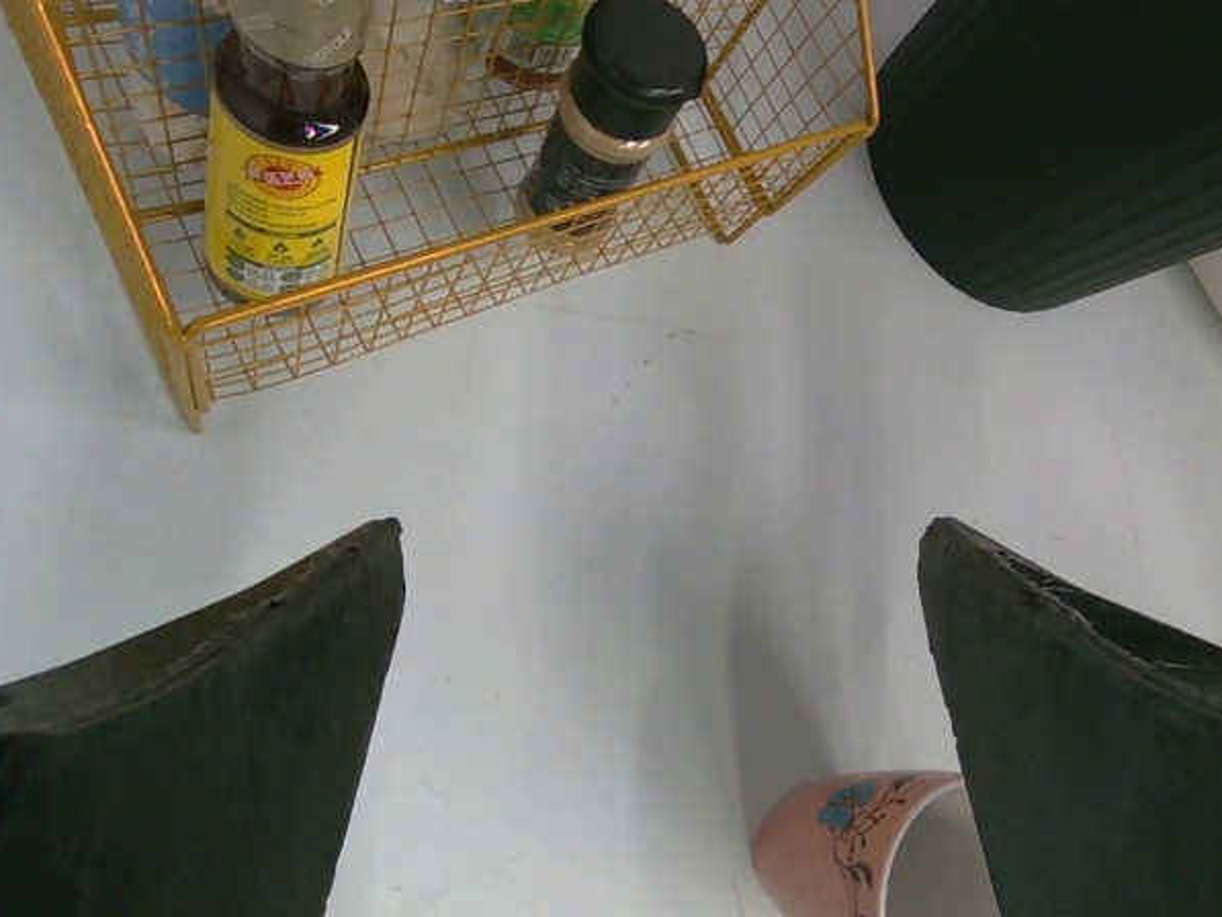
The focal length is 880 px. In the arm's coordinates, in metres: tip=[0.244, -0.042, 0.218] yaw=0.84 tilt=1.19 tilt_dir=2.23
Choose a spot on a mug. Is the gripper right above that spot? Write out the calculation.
Mug: pixel (860, 846)
Going straight down, the gripper lands at: (443, 619)
Offset right in the picture ≈ 0.127 m
Offset up in the picture ≈ -0.077 m
Picture right, in the arm's axes = (cos(yaw), sin(yaw)) = (cos(0.84), sin(0.84)) = (0.667, 0.745)
Picture up, in the arm's axes = (-sin(yaw), cos(yaw)) = (-0.745, 0.667)
Move = offset right × picture right + offset up × picture up = 0.127 × (0.667, 0.745) + (-0.077) × (-0.745, 0.667) = (0.142, 0.043) m
Goal = tip + move = (0.244, -0.042) + (0.142, 0.043) = (0.386, 0.001) m
Distance to move = √(0.142² + 0.043²) = 0.148 m
Lined up (within 0.02 m)? 0.148 ≥ 0.02, so no
